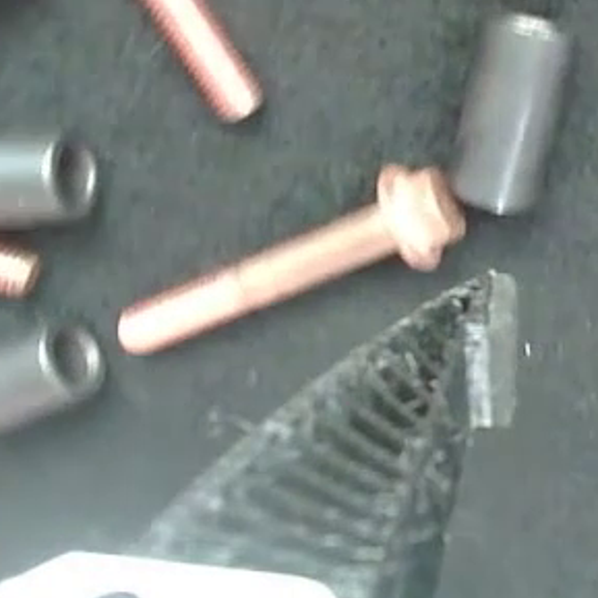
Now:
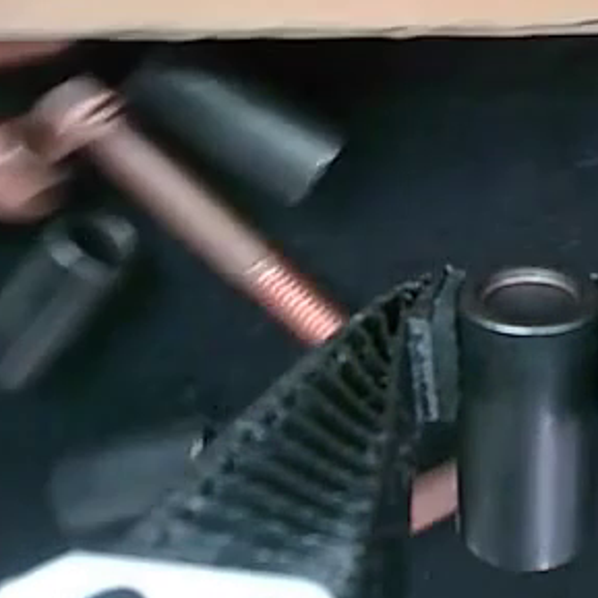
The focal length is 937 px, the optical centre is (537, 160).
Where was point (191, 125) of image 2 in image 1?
out of view
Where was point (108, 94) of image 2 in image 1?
out of view
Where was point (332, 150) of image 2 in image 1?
out of view
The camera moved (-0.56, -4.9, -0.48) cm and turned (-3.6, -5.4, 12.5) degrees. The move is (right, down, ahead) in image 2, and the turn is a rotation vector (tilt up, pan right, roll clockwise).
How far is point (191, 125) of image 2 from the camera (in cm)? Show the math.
Same point in image 1: out of view, so can't triangulate
Depth by eye ≈ 15.8 cm
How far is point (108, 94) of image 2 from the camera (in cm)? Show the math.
Same point in image 1: out of view, so can't triangulate
Depth by eye ≈ 16.0 cm
